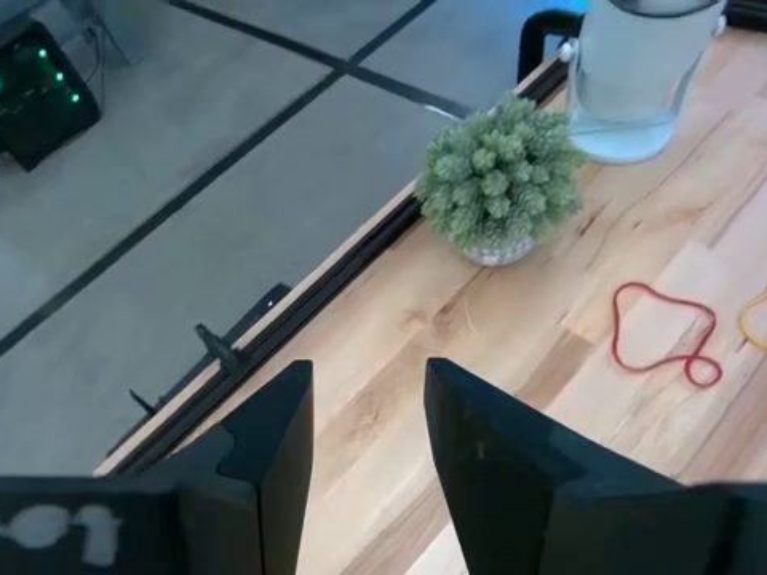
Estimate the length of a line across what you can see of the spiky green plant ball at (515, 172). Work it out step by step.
Physical size ≈ 13.2 cm
Edge pixels: (429, 217), (571, 144)
Apparent size = sqrt((571 - 429)^2 + (217 - 144)^2) = 160 px
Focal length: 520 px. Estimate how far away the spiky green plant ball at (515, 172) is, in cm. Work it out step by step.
Distance = focal length * physical size / apparent size = 520 * 13.2 / 160 = 42.9 cm
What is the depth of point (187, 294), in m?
1.73
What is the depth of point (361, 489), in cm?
43.0
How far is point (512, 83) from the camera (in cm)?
193.0
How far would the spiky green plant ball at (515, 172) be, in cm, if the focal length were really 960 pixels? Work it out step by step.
Distance = focal length * physical size / apparent size = 960 * 13.2 / 160 = 79.2 cm
